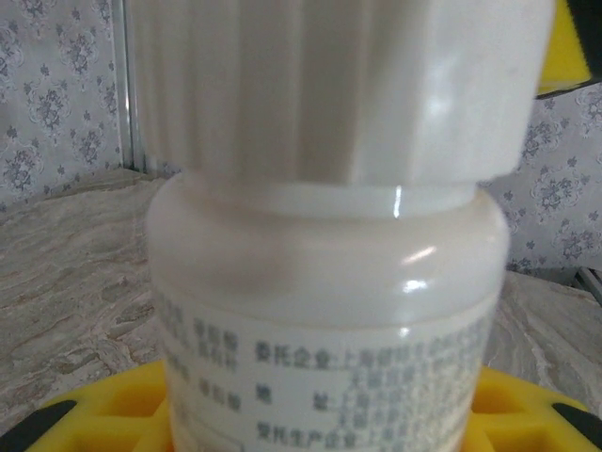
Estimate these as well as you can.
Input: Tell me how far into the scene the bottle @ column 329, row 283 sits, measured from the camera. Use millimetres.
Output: 45
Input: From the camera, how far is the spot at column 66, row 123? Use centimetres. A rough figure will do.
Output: 50
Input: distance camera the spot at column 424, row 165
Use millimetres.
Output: 47
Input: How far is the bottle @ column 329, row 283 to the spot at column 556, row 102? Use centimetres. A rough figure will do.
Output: 55
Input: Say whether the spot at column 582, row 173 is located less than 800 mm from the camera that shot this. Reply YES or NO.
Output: YES
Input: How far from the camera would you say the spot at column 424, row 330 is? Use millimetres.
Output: 48
